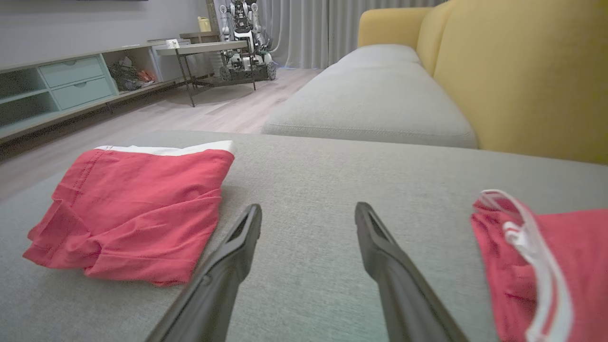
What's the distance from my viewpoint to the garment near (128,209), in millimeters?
222 millimeters

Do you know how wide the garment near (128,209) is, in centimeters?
16.0 centimeters

